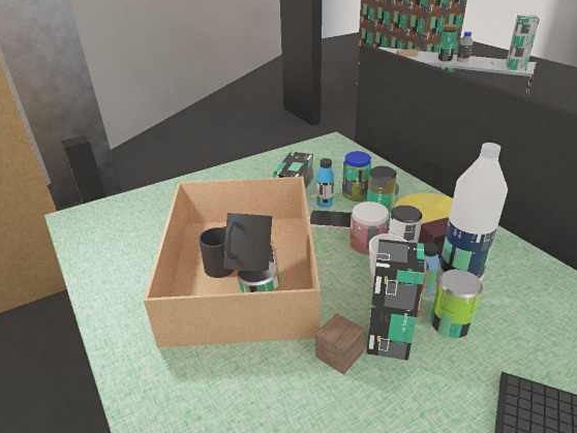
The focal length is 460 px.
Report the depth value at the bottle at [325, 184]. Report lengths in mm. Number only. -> 1180
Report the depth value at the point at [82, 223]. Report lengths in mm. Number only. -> 1190
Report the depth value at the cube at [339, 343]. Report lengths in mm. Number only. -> 764
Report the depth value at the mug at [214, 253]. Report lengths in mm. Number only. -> 959
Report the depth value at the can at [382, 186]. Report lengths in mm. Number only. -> 1110
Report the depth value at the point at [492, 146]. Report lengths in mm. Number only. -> 798
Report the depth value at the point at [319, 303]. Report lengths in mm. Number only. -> 803
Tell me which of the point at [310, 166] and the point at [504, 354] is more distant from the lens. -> point at [310, 166]
